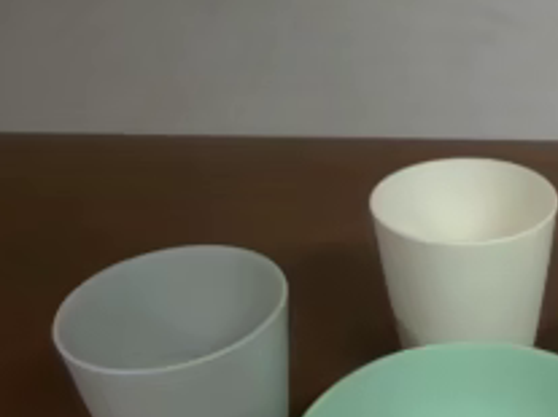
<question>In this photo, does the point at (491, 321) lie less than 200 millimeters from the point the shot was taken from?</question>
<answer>No.</answer>
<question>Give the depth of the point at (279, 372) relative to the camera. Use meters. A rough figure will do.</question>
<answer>~0.30 meters.</answer>
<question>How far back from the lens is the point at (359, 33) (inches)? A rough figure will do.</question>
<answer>~24 inches.</answer>
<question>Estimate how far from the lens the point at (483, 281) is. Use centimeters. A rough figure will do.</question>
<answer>~32 centimeters.</answer>
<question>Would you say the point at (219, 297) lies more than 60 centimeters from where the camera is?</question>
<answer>No.</answer>
